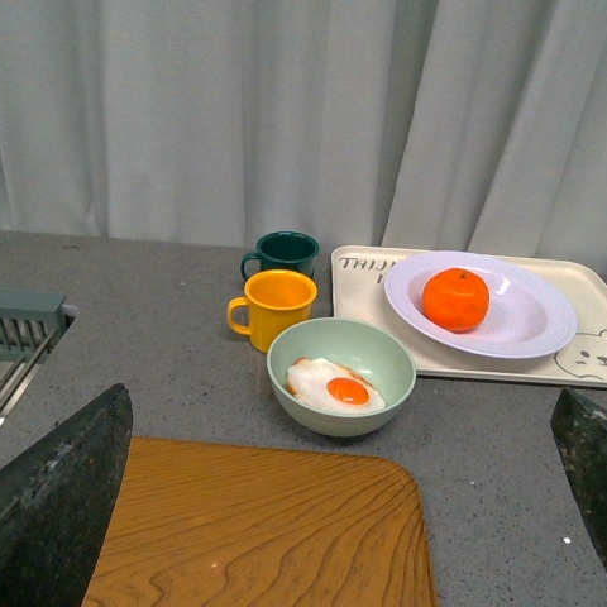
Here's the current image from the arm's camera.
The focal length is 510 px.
the wooden board at (229, 525) left-right relation to gripper: Left.
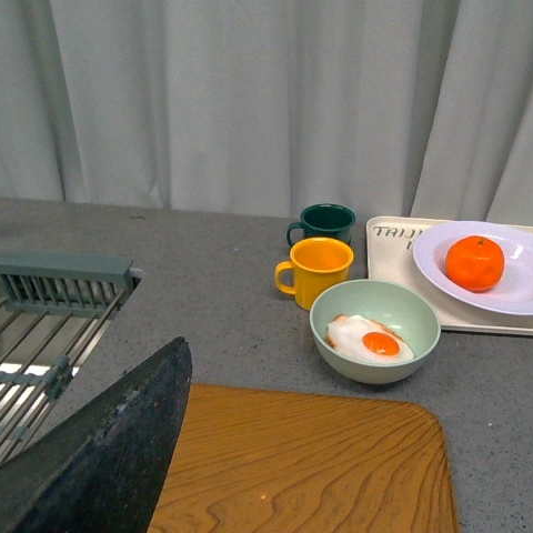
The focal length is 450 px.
the wooden board at (267, 461) left-right relation to gripper: Left.
